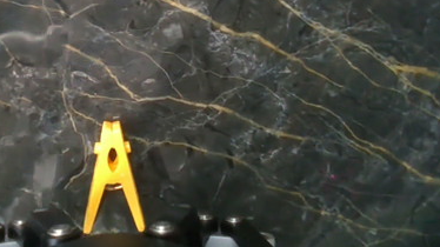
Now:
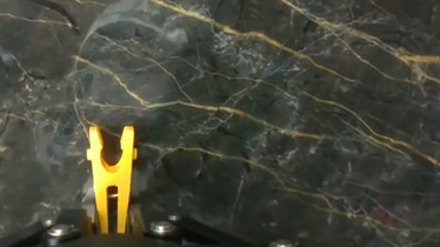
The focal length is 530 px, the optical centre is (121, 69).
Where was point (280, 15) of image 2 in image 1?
[277, 17]
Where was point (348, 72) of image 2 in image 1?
[338, 77]
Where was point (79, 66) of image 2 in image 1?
[70, 55]
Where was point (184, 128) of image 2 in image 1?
[171, 123]
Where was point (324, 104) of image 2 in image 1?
[310, 106]
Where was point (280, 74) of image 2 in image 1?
[271, 75]
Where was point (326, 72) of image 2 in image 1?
[316, 76]
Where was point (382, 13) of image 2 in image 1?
[377, 21]
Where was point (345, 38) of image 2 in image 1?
[338, 44]
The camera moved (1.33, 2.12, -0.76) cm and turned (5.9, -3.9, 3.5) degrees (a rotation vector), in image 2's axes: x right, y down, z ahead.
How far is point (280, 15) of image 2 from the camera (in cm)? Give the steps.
Match in image 1: (277, 17)
Lens distortion: small
With the camera's turn undone = (277, 17) rotated by (-5.9, 3.9, -3.5) degrees = (314, 60)
Parallax in y = 60 − 15 = 45 px
Pixels from centre = 60 − 69 = -9 px
Depth = (focal length × move down − pixels from centre × move ahead) ÷ parallax = (530 × 2.12 − (-9) × (-0.76)) ÷ 45 = (1123.6 − 6.84) ÷ 45 = 1116.76 ÷ 45 = 24.8 cm
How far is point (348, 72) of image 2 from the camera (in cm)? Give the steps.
Match in image 1: (338, 77)
Lens distortion: small
With the camera's turn undone = (338, 77) rotated by (-5.9, 3.9, -3.5) degrees = (385, 118)
Parallax in y = 118 − 72 = 46 px
Pixels from centre = 118 − 69 = 49 px
Depth = (focal length × move down − pixels from centre × move ahead) ÷ parallax = (530 × 2.12 − 49 × (-0.76)) ÷ 46 = (1123.6 − (-37.24)) ÷ 46 = 1160.84 ÷ 46 = 25.2 cm
